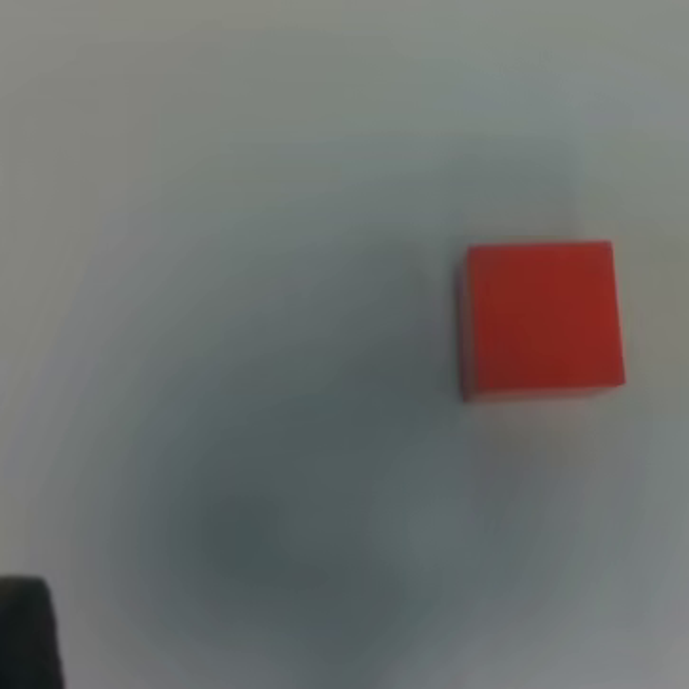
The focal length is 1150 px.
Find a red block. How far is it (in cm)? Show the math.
Position in the image: (541, 306)
Endpoints: (461, 322), (617, 316)
Size in pixels = sqrt((617 - 461)^2 + (322 - 316)^2) = 156 px
Physical size: about 4.1 cm
Distance = focal length * physical size / size in pixels = 1150 * 4.1 / 156 = 30.2 cm
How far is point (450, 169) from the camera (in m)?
0.350
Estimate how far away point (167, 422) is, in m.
0.325
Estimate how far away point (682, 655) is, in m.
0.328
